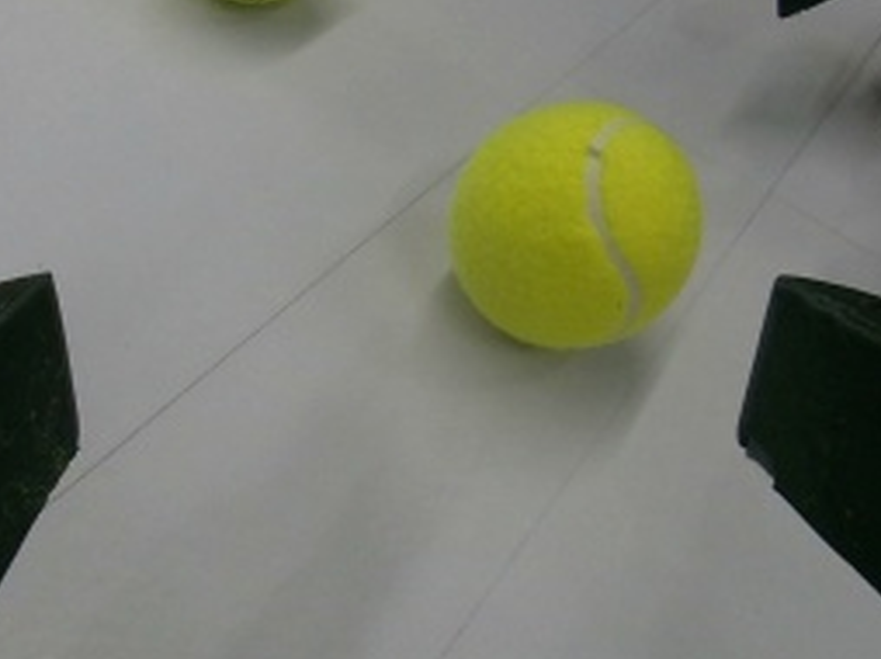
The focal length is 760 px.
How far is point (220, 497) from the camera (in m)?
0.183
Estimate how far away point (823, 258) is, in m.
0.271
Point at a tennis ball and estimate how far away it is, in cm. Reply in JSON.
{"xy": [577, 209], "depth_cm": 17.7}
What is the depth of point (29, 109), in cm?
24.8
